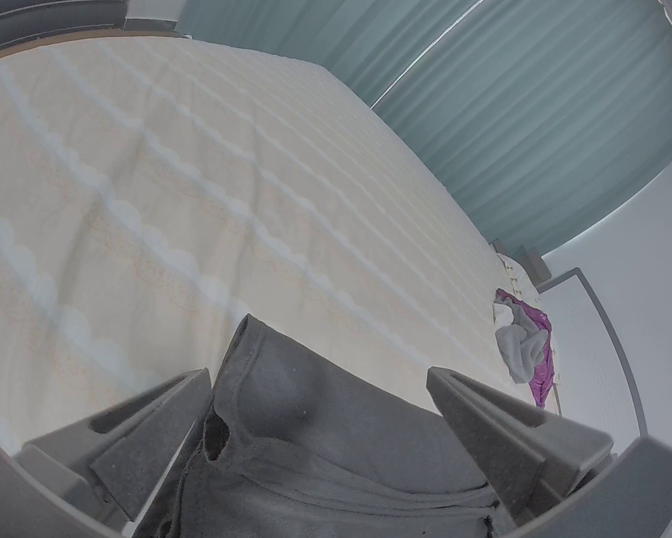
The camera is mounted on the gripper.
Input: From the camera's viewpoint, is point 270,362 closer in than point 523,276? Return a boolean.
Output: true
Input: Which of these two is further from the camera: point 311,216, point 350,72?
Output: point 350,72
Input: If you measured from the camera, would point 506,224 or point 136,144 be closer?
Output: point 136,144
Input: From the camera's point of view, is point 501,214 more than 66 centimetres away? Return a boolean.
Output: true
Input: Give the 3D distance separating point 270,362 and point 350,72. Report lengths in centimetres. Spell it out.
Output: one hundred sixty centimetres
Input: I want to know how far point 311,216 is from point 523,276. Report lengths in centimetres. Spell it out.
Output: one hundred forty-seven centimetres
